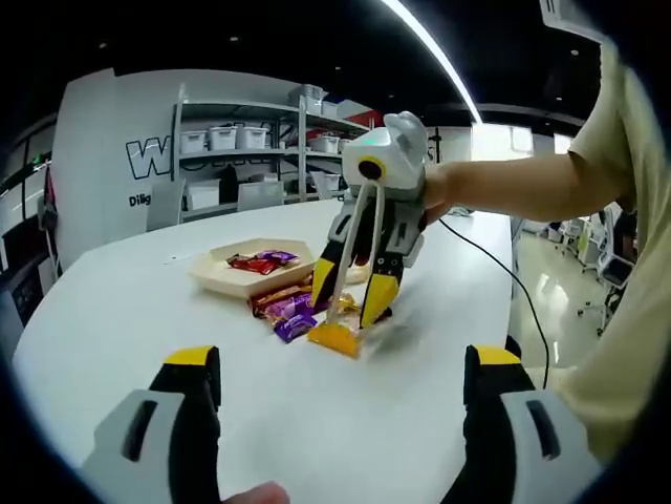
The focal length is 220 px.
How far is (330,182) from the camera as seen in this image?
10.690 feet

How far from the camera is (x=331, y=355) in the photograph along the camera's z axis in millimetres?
190

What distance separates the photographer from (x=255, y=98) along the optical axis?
2.394 meters

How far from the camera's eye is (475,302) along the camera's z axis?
0.263m

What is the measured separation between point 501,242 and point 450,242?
204 mm

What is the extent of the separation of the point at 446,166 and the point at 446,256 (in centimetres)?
23.5

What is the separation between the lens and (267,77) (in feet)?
7.931

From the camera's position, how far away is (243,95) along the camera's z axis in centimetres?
225.7

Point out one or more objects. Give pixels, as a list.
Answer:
- tray (224, 278)

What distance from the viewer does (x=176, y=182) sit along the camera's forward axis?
119.1cm

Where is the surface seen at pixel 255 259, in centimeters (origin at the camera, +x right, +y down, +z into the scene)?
(-14.8, 1.3, 36.6)

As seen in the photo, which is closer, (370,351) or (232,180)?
(370,351)

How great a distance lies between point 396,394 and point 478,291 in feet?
0.752

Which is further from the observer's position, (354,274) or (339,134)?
(339,134)

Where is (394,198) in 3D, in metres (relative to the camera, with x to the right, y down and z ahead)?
(0.054, -0.053, 0.212)

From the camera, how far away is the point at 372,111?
156.86 inches

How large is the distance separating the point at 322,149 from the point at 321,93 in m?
0.884

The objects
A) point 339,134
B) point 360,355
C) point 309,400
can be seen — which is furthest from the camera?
point 339,134
